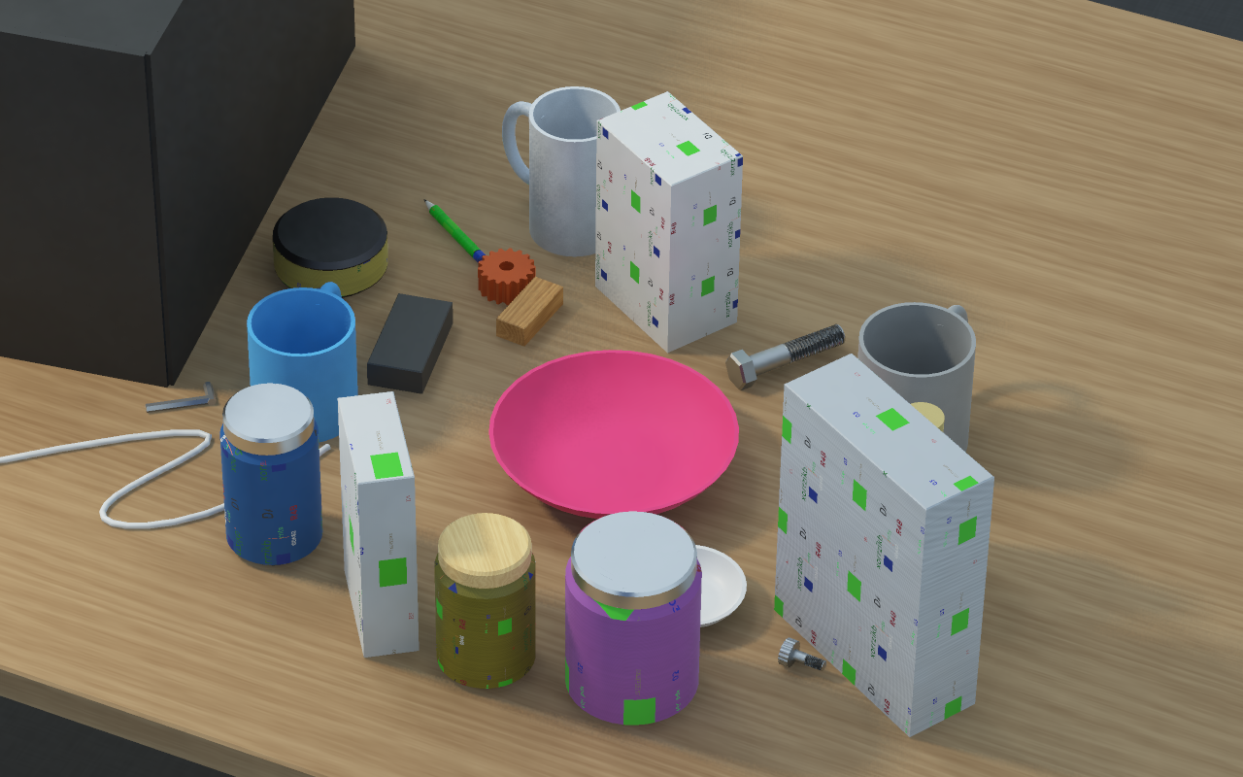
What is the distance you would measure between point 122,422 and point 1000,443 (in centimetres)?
62.8

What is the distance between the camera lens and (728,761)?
2.992 metres

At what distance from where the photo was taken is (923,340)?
10.598 feet

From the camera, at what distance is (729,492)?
319.5 cm

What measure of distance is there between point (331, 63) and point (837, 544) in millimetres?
746

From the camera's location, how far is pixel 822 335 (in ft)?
10.820

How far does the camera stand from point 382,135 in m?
3.505

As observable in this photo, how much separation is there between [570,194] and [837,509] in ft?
1.565

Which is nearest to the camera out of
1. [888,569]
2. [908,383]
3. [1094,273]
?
[888,569]

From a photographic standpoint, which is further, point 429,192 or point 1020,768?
point 429,192

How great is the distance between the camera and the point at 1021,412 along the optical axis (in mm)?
3264

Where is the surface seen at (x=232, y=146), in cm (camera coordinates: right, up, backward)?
(-28.4, 17.7, -331.3)

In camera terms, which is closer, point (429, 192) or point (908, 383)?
point (908, 383)

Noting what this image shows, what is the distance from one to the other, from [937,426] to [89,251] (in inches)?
24.54

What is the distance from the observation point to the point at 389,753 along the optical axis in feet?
9.826

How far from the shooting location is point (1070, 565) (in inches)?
123.66

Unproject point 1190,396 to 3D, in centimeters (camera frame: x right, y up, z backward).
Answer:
(41.1, -0.6, -327.9)

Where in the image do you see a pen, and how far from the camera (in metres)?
(454, 231), 3.403 metres
